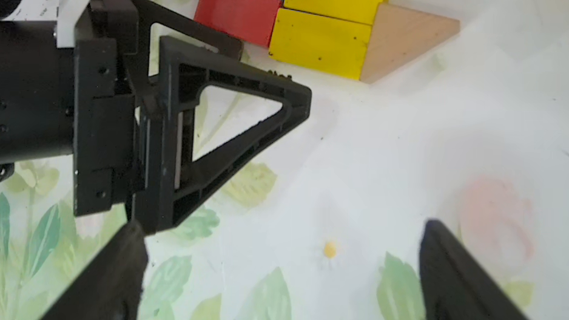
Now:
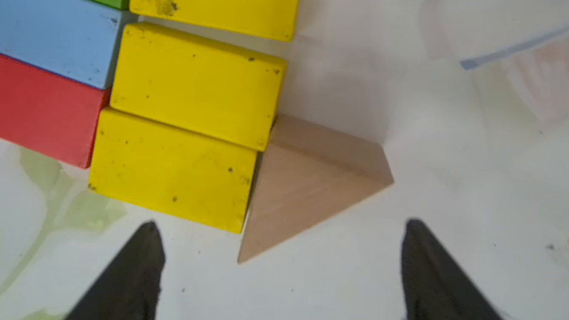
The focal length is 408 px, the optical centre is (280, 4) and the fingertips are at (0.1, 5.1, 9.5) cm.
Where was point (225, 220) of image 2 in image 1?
[353, 71]
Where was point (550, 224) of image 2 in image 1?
out of view
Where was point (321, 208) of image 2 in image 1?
[412, 39]
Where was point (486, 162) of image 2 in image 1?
[540, 36]
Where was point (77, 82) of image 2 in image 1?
out of view
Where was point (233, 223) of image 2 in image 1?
[358, 73]
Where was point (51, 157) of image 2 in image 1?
[249, 42]
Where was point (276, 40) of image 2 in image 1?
out of view
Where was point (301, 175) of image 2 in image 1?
[396, 20]
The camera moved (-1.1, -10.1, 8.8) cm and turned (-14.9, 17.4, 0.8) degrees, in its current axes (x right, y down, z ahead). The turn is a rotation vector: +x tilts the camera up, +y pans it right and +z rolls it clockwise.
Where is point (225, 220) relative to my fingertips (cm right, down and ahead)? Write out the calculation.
Same point in image 1: (353, 71)
Lens distortion: small
With the camera's turn undone = (353, 71) rotated by (14.9, -17.4, -0.8) degrees = (227, -37)
Disparity in y = -37 − 220 = -257 px
Pixels from centre = -37 − 4 = -41 px
Depth = (focal length × move down − pixels from centre × move ahead) / disparity = (408 × (-10.1) − (-41) × 8.8) / (-257) = (-4120.8 − (-360.8)) / (-257) = -3760 / (-257) = 14.6 cm
Right of the camera ≈ -1.9 cm
Down from the camera ≈ 7.2 cm
From the fingertips = (right, down, depth) − fingertips = (-1.9, 7.2, 14.6) − (0.1, 5.1, 9.5) = (-2.0, 2.1, 5.1) cm
Would the fingertips close on that exact spot? no
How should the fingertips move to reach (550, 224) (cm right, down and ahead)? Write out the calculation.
Same point in image 1: out of view, so can't triangulate
Depth by eye ≈ 15.2 cm
Right of the camera ≈ 10.1 cm
Down from the camera ≈ 7.6 cm
From the fingertips = (right, down, depth) − fingertips = (10.1, 7.6, 15.2) − (0.1, 5.1, 9.5) = (10.0, 2.5, 5.7) cm
Would the fingertips close on that exact spot? no
